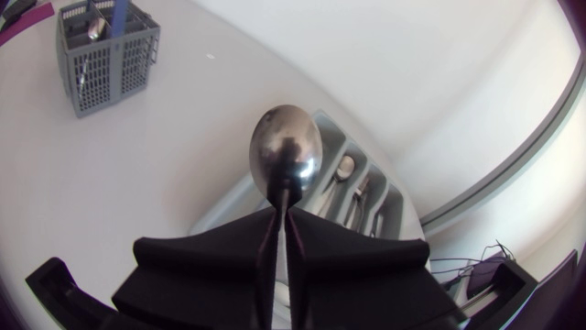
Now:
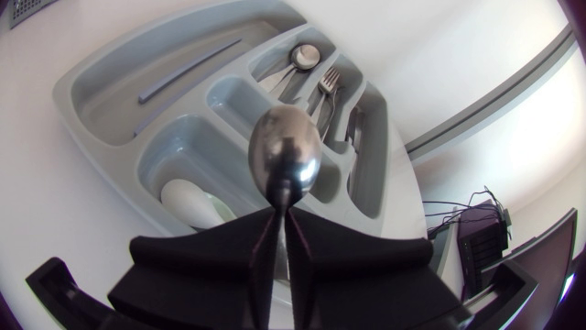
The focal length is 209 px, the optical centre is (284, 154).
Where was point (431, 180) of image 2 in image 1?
[446, 239]
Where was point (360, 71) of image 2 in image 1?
[384, 175]
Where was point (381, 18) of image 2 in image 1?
[406, 105]
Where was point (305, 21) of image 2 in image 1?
[345, 137]
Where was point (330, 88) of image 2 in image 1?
[360, 193]
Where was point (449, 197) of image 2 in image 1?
[462, 253]
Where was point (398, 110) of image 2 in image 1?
[418, 183]
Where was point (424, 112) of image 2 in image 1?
[441, 183]
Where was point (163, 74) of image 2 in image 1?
[252, 205]
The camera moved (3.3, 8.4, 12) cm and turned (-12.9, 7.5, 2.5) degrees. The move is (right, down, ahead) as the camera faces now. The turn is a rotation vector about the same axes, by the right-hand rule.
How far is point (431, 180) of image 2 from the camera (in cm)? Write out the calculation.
In image 1: (446, 239)
Lens distortion: too large to triangulate
Depth ≈ 80.1 cm
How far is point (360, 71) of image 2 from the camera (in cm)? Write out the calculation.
In image 1: (384, 175)
Lens distortion: too large to triangulate
Depth ≈ 32.2 cm
